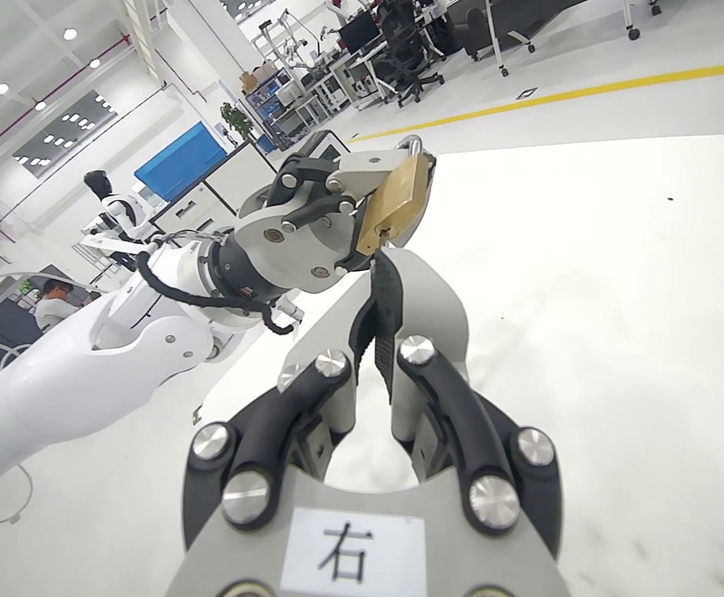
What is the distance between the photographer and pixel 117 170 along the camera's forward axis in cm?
562.7

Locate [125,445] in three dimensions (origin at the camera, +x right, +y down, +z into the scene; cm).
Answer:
(-172.2, 107.3, 243.7)

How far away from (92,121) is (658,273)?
7803 mm

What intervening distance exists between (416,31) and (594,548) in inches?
199.97

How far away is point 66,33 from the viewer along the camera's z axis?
4219 millimetres

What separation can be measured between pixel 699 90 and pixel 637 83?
0.37 metres

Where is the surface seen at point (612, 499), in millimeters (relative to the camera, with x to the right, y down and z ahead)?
(139, 112, 189)

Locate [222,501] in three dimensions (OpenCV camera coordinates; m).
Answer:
(-0.024, 0.035, 0.059)

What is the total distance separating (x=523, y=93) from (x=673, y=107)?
1.22 m

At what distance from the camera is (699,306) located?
0.22 meters

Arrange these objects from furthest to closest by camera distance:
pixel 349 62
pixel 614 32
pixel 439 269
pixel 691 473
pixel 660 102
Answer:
1. pixel 349 62
2. pixel 614 32
3. pixel 660 102
4. pixel 439 269
5. pixel 691 473

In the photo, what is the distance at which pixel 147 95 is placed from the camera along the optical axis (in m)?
5.62

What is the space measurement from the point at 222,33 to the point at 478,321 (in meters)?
6.23

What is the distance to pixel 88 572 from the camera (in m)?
1.73

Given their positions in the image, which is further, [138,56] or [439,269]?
[138,56]

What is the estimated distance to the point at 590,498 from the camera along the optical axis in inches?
7.67

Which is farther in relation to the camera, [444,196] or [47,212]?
[47,212]

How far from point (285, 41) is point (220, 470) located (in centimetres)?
742.6

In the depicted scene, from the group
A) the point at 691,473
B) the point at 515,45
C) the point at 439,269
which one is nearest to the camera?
the point at 691,473

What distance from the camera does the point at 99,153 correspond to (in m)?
5.45

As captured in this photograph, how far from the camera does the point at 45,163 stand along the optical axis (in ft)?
17.23

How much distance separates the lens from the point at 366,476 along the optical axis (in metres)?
0.29

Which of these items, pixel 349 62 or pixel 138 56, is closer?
pixel 349 62
